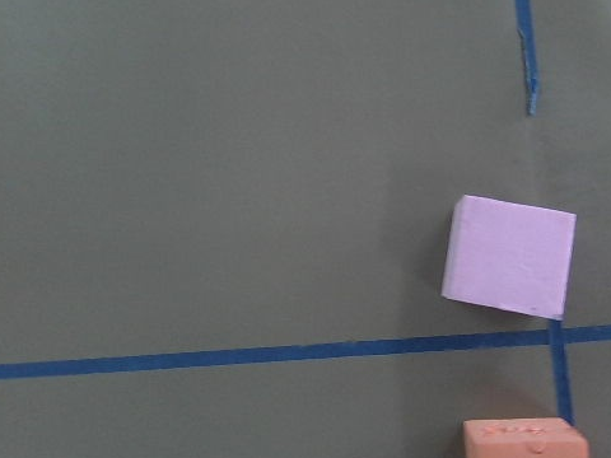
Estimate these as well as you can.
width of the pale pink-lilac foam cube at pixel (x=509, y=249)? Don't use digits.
seven centimetres
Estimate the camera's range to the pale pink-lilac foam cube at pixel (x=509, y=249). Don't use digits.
thirty-three centimetres
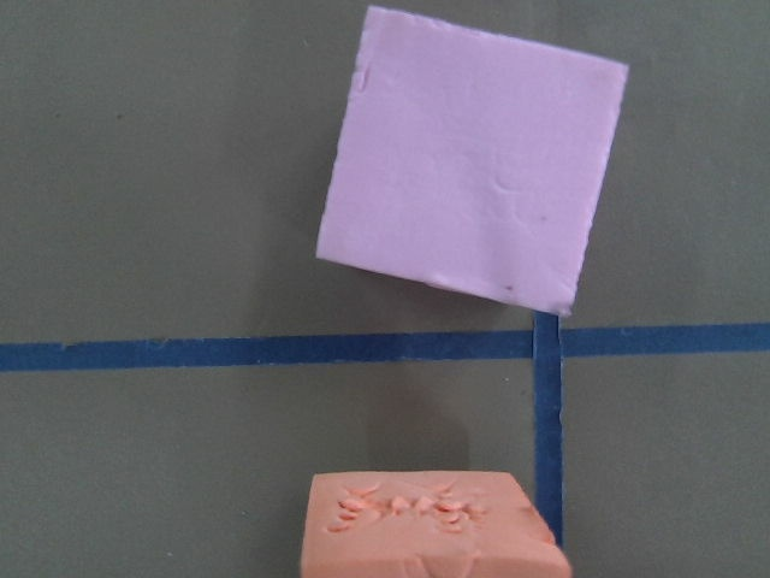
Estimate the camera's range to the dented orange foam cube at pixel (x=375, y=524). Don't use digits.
thirteen centimetres
